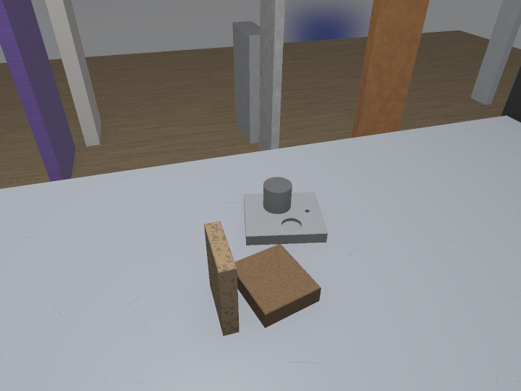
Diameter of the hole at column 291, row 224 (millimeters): 26
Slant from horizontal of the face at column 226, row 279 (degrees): 90
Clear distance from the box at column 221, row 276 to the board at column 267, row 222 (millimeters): 66
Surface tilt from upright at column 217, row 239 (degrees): 90
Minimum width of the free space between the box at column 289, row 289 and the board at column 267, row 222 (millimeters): 22
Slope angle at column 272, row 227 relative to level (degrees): 0
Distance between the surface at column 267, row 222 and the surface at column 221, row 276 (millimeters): 179
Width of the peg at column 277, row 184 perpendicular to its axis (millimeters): 38
